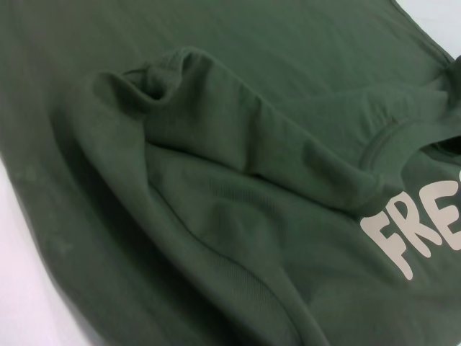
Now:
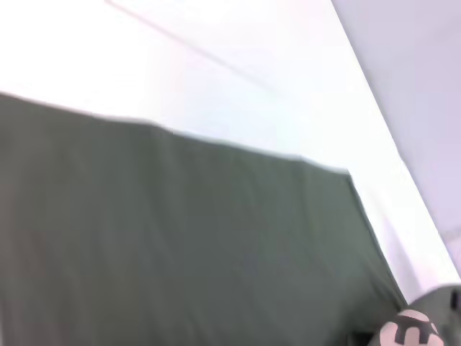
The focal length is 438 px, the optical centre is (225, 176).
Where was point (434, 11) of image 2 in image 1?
out of view
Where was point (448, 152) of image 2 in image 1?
out of view
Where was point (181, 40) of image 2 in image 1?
out of view
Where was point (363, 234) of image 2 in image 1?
out of view
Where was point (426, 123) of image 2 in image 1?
out of view
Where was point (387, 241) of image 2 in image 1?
out of view
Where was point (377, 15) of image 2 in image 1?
out of view
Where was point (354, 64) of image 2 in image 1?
out of view
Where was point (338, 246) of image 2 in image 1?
out of view
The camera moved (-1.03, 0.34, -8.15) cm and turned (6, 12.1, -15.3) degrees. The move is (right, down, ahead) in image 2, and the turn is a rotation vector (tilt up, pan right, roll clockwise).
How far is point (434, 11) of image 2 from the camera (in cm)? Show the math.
Match in image 1: out of view, so can't triangulate
Depth by eye ≈ 92.8 cm
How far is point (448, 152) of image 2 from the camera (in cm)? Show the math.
Match in image 1: out of view, so can't triangulate
Depth by eye ≈ 89.0 cm
